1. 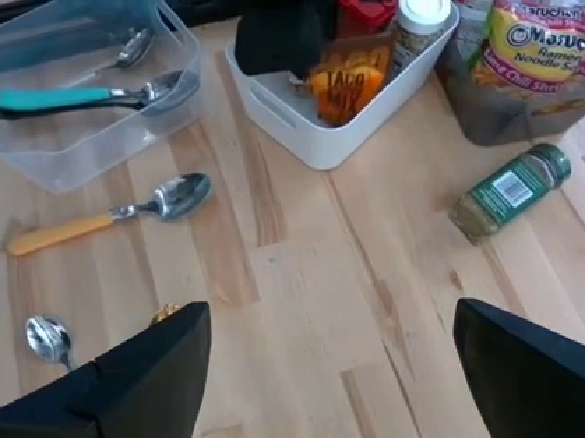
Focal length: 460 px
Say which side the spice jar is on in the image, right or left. Right.
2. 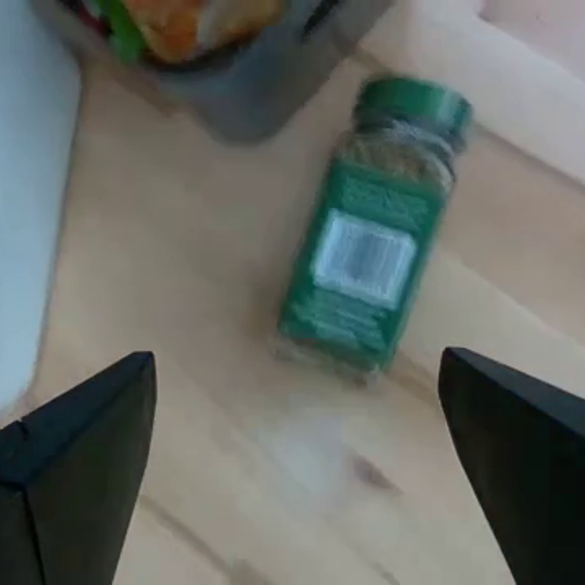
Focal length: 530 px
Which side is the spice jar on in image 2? Right.
